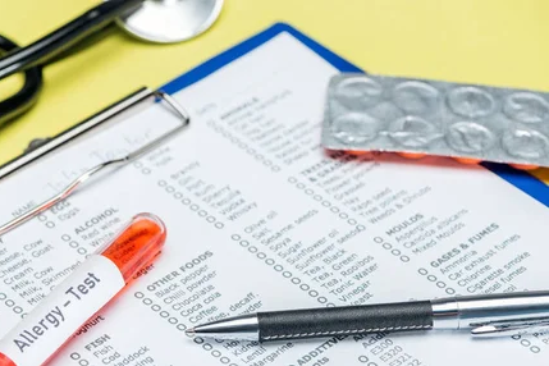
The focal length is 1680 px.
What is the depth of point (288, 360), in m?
0.491
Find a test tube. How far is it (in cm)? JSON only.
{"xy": [51, 324], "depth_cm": 48.4}
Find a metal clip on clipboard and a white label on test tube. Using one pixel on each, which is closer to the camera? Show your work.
Metal clip on clipboard: pixel (54, 146), depth ≈ 54.7 cm
White label on test tube: pixel (62, 314), depth ≈ 48.7 cm
Comparison: 48.7 < 54.7
Closer to the camera: white label on test tube
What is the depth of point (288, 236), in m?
0.529
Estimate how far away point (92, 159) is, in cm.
55.1
